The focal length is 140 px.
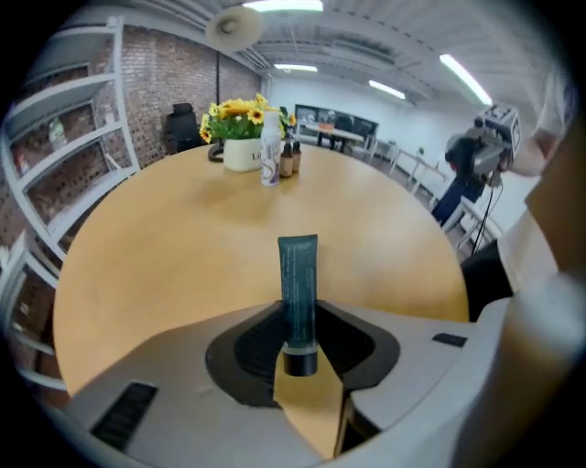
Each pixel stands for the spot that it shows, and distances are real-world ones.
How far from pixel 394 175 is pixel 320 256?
15.580ft

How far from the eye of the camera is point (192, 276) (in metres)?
0.128

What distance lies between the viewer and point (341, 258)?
0.178m

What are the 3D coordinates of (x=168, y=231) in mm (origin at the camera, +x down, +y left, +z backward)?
(3, 191, -163)

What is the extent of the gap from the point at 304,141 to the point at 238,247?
219.11 inches

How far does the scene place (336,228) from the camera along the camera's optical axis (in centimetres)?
21.9

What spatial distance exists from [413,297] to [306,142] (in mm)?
5512

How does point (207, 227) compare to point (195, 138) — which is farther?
point (195, 138)

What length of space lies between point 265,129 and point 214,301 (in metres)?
0.268

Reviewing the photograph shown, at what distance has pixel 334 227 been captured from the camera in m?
0.221

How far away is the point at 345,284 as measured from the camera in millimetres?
151

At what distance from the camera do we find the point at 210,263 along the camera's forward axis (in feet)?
0.472

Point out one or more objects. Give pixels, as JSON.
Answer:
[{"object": "tube", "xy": [297, 275]}]

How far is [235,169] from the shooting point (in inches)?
12.41

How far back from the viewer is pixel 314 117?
4.432 m

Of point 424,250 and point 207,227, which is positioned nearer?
point 207,227

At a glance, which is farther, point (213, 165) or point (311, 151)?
point (311, 151)

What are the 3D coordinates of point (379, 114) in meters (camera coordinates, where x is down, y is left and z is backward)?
(-4.357, -3.126, -3.806)
